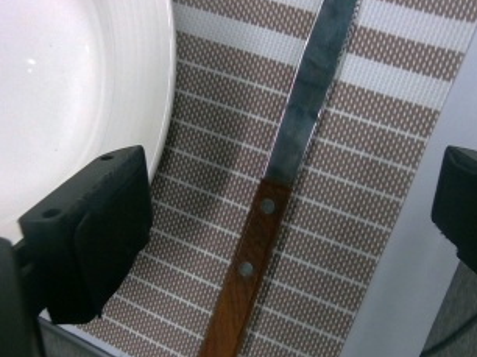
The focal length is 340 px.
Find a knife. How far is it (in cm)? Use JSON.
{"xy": [281, 183], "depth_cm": 14.3}
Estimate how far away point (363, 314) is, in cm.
14.2
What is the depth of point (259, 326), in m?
0.150
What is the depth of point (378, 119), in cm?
13.6
